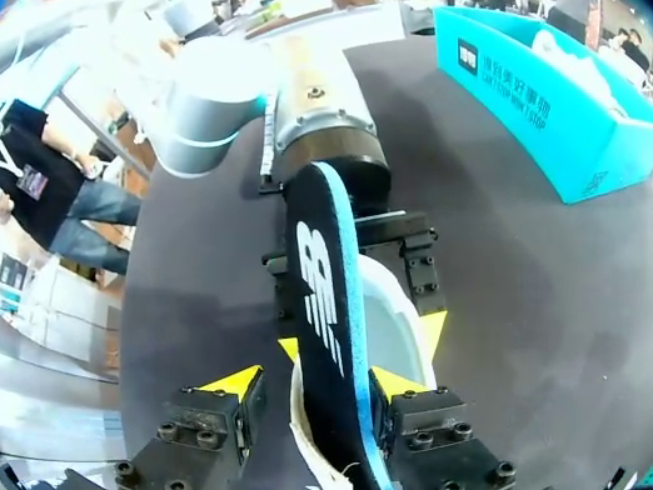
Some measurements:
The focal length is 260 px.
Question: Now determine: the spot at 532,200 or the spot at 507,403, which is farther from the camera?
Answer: spot at 532,200

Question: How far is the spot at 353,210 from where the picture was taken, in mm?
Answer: 190

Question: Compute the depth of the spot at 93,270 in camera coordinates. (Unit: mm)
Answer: 1586

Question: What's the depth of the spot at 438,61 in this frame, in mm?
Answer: 391

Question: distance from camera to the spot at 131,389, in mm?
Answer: 248

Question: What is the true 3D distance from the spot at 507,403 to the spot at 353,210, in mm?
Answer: 209

